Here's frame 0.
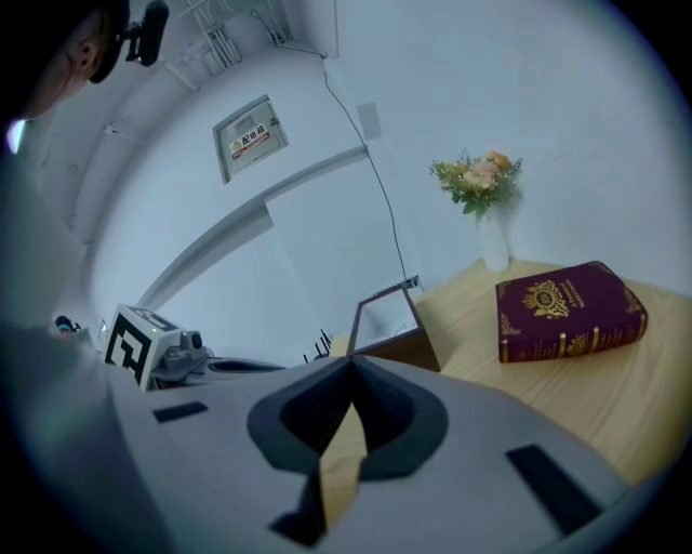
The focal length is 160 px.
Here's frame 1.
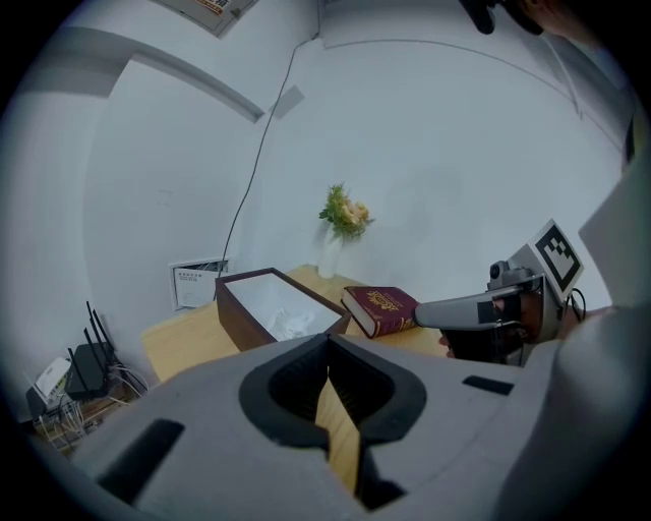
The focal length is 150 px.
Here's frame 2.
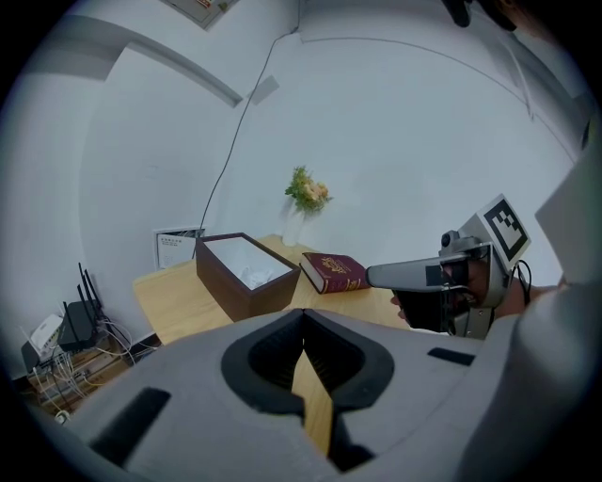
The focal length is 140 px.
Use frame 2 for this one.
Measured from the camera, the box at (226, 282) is 0.207 meters away.
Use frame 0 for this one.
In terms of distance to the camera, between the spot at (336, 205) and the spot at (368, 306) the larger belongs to the spot at (336, 205).
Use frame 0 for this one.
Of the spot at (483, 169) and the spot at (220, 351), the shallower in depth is the spot at (483, 169).
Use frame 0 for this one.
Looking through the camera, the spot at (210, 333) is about 1.103 meters away.
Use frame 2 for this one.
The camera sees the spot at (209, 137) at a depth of 0.580 meters.
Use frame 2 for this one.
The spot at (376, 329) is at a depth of 0.067 meters.
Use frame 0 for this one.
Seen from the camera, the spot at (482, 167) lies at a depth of 0.277 meters.
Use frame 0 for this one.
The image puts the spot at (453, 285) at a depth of 0.432 meters.
